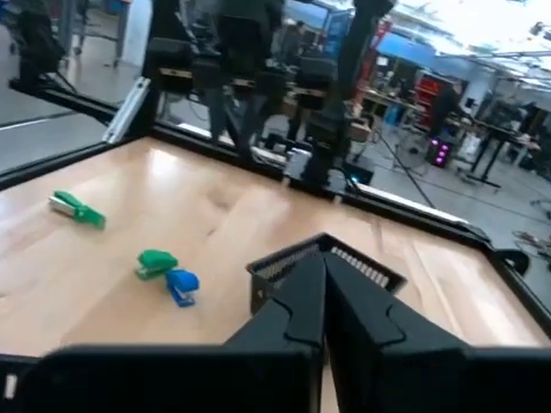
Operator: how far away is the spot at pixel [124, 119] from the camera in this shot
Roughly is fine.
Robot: The camera is 69 centimeters from the spot at pixel [124, 119].
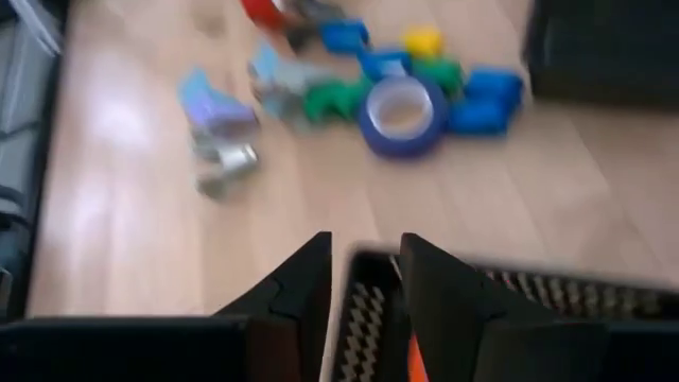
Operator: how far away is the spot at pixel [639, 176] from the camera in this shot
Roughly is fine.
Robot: The camera is 20 centimeters from the spot at pixel [639, 176].
